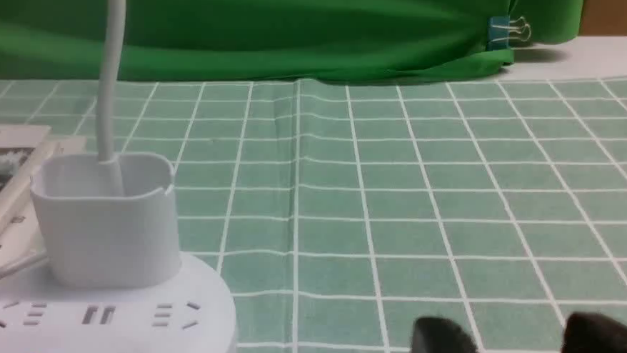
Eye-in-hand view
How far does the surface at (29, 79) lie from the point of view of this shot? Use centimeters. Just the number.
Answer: 64.4
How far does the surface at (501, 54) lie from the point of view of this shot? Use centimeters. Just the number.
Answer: 67.6
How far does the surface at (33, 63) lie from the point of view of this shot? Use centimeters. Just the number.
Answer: 64.6
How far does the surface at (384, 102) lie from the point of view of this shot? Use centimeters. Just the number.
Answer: 62.3
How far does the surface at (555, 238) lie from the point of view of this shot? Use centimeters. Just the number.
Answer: 44.5
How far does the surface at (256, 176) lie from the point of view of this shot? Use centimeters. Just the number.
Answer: 49.9
